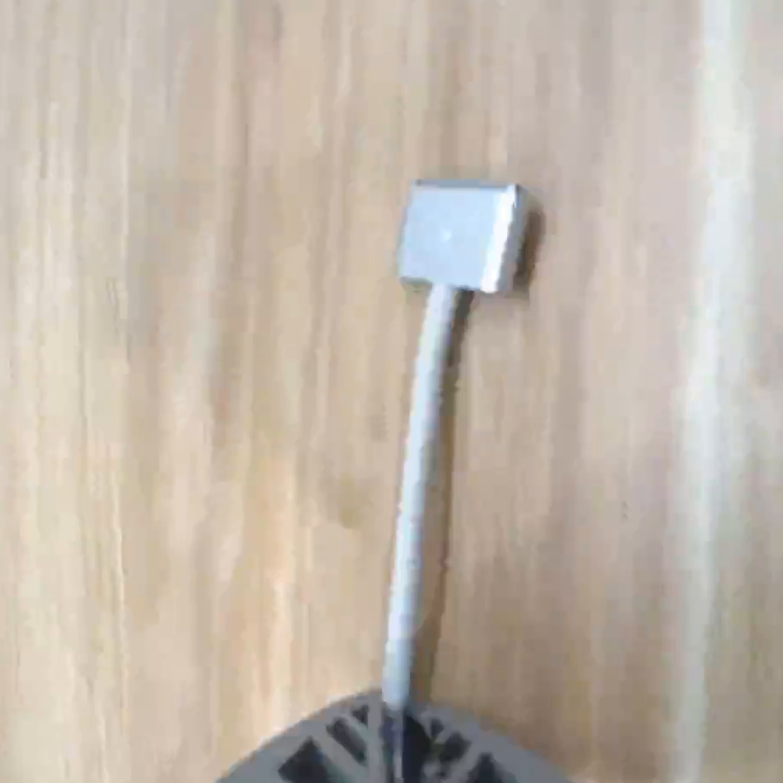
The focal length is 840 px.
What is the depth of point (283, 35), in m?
0.12
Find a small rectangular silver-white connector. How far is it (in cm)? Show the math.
Position in the image: (459, 226)
Edge pixels: (454, 287), (470, 182)
Size in pixels = √((470 − 454)² + (287 − 182)²) = 106 px
Real size ≈ 1.3 cm
Distance = focal length × real size ÷ size in pixels = 840 × 1.3 ÷ 106 = 10.3 cm
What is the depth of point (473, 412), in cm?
11.2
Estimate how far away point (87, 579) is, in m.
0.15
